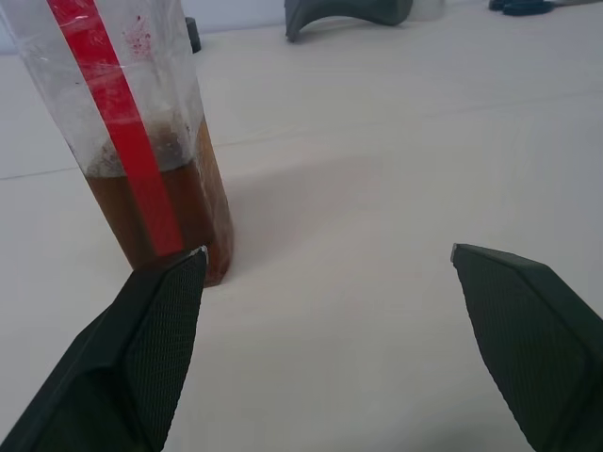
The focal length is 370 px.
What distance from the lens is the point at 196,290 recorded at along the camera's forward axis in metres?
0.10

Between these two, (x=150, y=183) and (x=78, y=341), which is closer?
(x=78, y=341)

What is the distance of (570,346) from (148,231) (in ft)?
0.45

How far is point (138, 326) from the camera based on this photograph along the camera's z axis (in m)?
0.06

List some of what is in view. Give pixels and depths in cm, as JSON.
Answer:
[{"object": "reddish-brown drink", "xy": [193, 202], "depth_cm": 14.6}]

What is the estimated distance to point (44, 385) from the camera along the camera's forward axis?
5.7cm

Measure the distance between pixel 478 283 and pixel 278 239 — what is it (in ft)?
0.40

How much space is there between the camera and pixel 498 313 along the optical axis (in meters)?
0.08

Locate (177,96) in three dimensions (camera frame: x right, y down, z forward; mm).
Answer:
(-42, -45, 125)

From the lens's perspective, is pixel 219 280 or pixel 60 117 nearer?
pixel 60 117

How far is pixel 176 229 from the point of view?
0.488ft

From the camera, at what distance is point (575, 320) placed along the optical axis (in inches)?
2.44

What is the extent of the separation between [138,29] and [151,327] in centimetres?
8.8

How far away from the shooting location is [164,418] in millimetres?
71

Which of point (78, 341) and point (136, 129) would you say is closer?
point (78, 341)

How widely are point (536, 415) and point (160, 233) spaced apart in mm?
131

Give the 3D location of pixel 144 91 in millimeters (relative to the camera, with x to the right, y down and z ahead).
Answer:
(-49, -44, 116)

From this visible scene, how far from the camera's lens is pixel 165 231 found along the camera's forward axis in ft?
0.48
